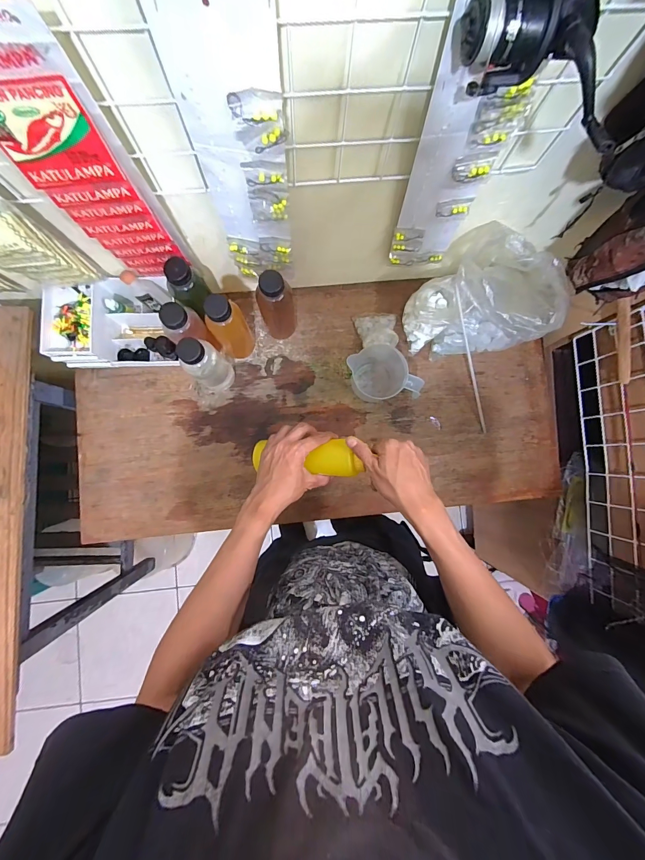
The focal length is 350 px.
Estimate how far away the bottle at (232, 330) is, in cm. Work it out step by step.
Opposite edges: (208, 295), (248, 357)
Actual span ≈ 13.5 cm
Span in the image = √((248 − 208)² + (357 − 295)²) = 74 px
Distance from the camera = focal length × actual span ÷ span in the image = 350 × 13.5 ÷ 74 = 63.9 cm
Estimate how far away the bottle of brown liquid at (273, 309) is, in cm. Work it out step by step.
Opposite edges: (265, 270), (287, 338)
Actual span ≈ 13.4 cm
Span in the image = √((287 − 265)² + (338 − 270)²) = 71 px
Distance from the camera = focal length × actual span ÷ span in the image = 350 × 13.4 ÷ 71 = 66.1 cm
